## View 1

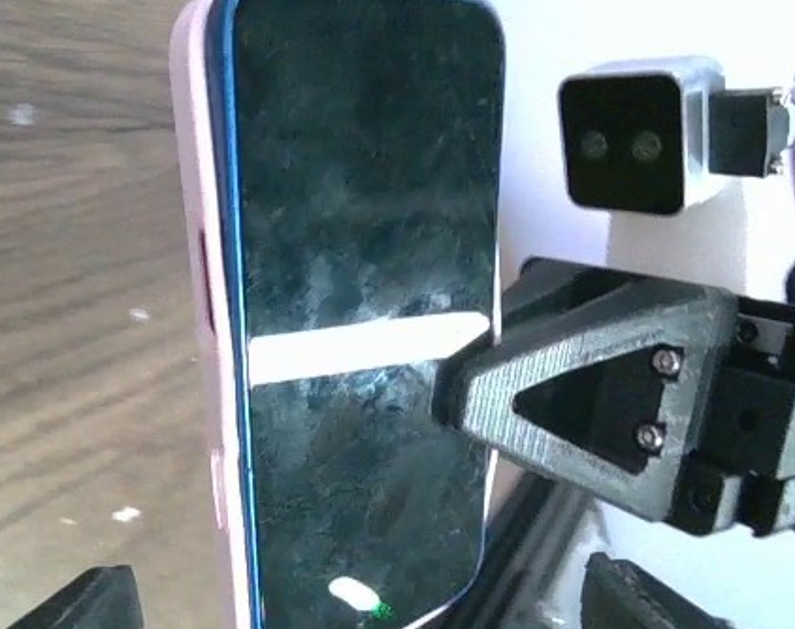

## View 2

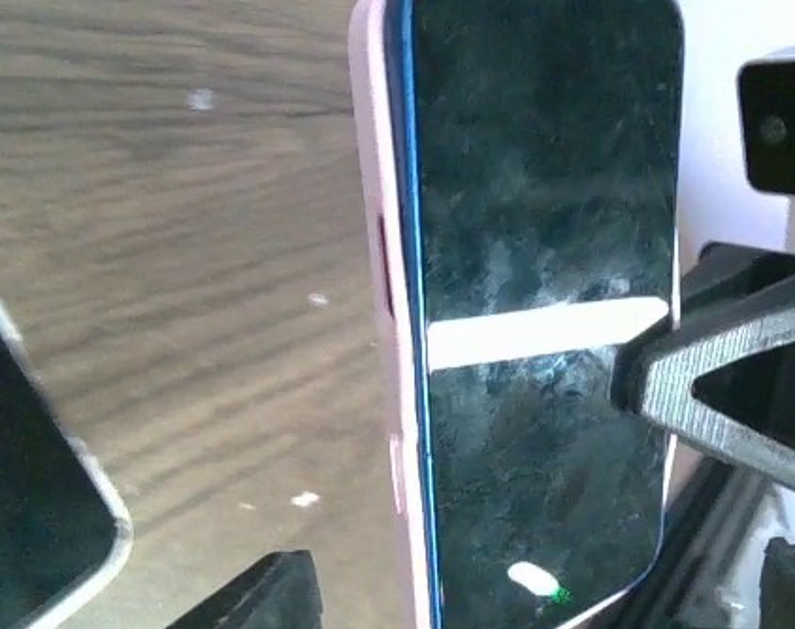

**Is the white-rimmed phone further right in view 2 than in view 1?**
yes

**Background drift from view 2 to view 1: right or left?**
left

